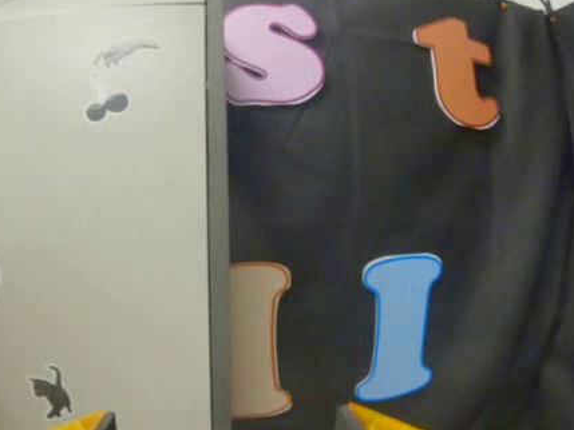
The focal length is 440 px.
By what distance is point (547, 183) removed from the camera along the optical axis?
2.571 feet

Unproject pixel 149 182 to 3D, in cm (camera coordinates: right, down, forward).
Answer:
(-11.0, -3.1, 33.2)

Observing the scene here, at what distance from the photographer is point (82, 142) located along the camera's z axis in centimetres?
32.3

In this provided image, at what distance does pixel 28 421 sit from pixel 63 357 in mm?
86

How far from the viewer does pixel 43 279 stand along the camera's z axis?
30.5cm

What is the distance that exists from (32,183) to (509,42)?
968 millimetres

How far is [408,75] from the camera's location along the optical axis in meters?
0.74

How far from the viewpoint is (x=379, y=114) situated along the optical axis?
2.375ft

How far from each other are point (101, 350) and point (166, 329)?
0.06 m

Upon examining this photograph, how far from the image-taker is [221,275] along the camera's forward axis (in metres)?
0.34

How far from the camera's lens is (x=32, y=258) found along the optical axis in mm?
305

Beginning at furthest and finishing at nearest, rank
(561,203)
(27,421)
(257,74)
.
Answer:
(561,203), (257,74), (27,421)

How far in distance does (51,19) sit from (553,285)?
3.323ft

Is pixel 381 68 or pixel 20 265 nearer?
pixel 20 265

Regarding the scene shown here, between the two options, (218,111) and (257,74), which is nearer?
(218,111)

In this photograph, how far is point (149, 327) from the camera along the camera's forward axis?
0.32 meters

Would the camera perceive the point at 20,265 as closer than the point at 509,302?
Yes

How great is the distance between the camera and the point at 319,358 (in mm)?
691

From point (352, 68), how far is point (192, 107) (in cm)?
46.9

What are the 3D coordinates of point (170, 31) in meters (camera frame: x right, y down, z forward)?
(-0.099, -0.193, 0.349)

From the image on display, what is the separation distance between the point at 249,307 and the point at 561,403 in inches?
29.98

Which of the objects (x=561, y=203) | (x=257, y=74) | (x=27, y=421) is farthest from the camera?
(x=561, y=203)

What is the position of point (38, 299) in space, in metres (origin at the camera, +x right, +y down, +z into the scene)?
(-0.202, 0.078, 0.303)
